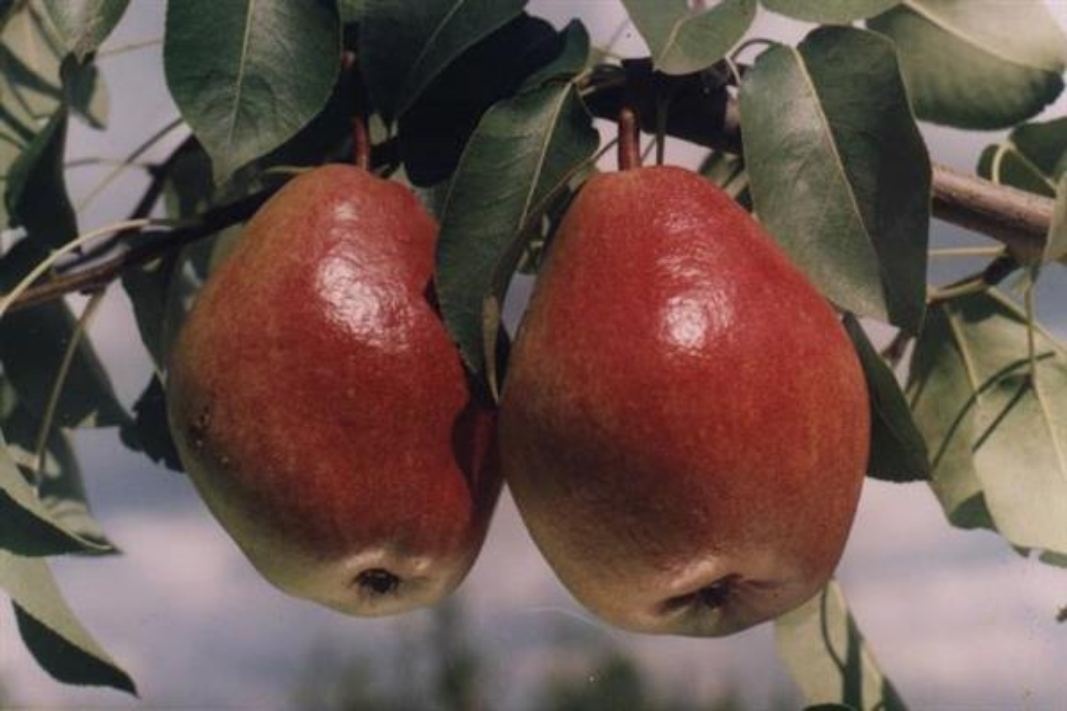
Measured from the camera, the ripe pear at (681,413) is 46.4 centimeters away.
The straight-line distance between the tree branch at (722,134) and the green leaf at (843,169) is 4.5 centimeters.
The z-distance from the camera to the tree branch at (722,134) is 53.6 centimeters.
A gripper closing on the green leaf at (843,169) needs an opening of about 3.6 centimeters.
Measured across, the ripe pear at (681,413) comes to 7.2 centimeters.
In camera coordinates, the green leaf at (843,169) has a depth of 49.8 centimeters.
